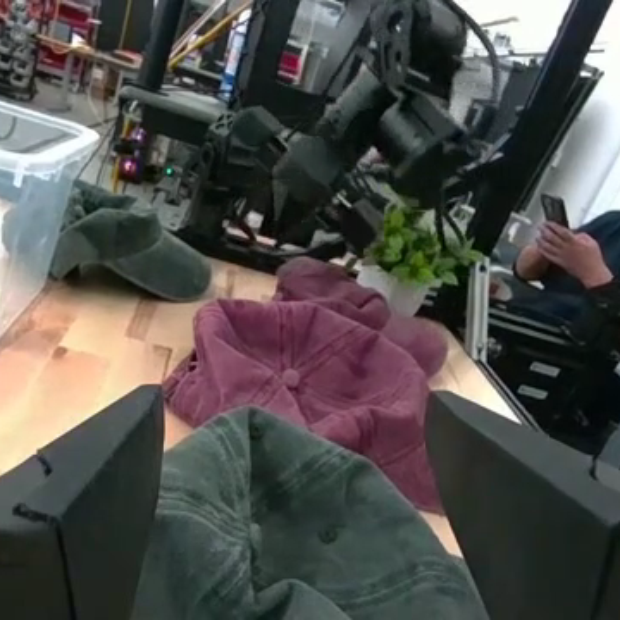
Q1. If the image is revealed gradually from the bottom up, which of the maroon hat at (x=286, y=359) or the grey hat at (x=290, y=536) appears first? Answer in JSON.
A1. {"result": "the grey hat"}

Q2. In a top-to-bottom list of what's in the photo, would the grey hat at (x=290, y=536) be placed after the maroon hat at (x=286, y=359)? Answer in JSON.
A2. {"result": "yes"}

